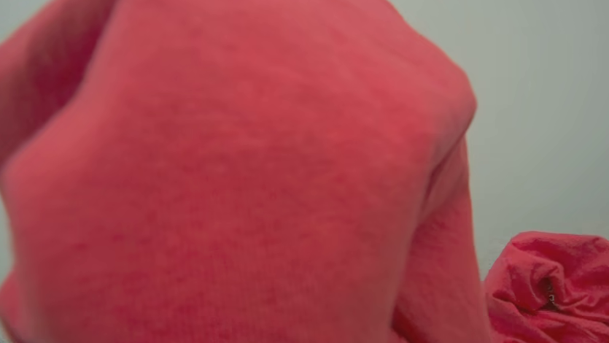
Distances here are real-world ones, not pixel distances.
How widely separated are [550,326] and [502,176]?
25.92 inches

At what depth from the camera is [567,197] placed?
91.3cm

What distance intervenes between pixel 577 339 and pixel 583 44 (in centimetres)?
81.3

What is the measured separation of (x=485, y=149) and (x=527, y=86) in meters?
0.166

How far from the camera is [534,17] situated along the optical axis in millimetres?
839

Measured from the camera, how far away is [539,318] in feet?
1.013

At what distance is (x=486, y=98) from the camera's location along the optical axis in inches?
33.52

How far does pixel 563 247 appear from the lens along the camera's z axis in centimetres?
32.8

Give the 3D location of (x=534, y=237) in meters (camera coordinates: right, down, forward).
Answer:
(0.212, 0.061, 0.339)

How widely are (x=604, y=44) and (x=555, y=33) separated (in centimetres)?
12.4

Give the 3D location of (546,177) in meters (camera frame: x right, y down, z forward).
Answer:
(0.585, 0.016, 0.900)

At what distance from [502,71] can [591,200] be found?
40.6 cm

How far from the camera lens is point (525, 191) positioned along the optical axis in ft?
2.963

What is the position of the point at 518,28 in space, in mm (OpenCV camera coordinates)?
(470, -313, 840)

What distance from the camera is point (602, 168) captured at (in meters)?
0.907

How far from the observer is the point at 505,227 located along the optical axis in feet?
2.987

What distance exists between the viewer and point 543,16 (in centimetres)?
83.9
